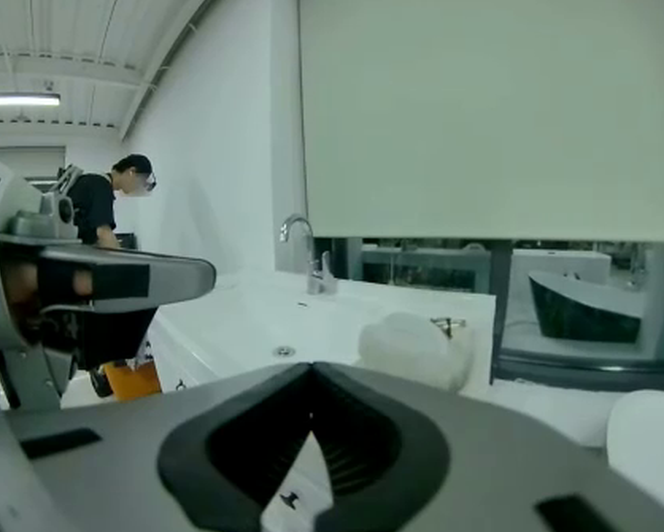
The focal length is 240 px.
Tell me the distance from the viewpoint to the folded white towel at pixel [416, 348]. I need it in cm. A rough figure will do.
34 cm.

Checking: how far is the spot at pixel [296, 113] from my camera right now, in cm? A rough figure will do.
95 cm.

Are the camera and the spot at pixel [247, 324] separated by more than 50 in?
No.

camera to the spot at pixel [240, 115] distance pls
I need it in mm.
956 mm.

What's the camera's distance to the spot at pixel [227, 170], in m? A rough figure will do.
1.07 m.

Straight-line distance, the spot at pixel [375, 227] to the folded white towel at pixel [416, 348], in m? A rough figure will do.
0.58 m.

